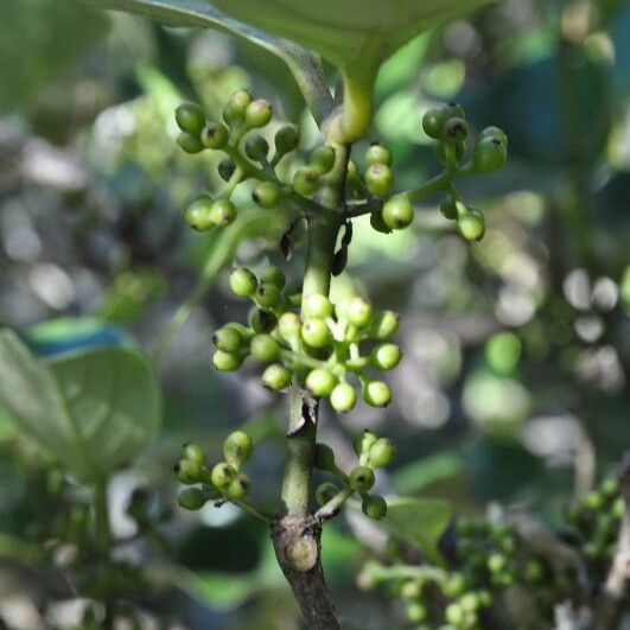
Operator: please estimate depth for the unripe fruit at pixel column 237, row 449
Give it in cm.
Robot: 31.4 centimetres
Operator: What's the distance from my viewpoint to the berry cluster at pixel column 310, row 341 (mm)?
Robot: 301 millimetres
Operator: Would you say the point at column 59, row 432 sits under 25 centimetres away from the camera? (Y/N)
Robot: N
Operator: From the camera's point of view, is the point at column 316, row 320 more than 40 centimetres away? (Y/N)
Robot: N
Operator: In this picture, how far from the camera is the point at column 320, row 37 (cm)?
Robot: 31.2 centimetres
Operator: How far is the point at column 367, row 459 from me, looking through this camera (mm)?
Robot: 313 millimetres
